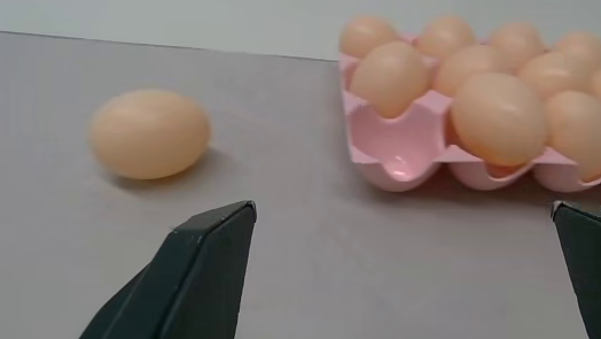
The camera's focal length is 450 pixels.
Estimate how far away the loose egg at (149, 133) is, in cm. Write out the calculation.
Physical span ~ 3.8 cm
Edge pixels: (149, 89), (149, 179)
Span in pixels = 179 - 89 = 90 px
Depth = focal length * physical span / span in pixels = 450 * 3.8 / 90 = 19.0 cm
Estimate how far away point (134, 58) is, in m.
0.28
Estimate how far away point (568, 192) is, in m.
0.22
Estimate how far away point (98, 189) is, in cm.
18.8
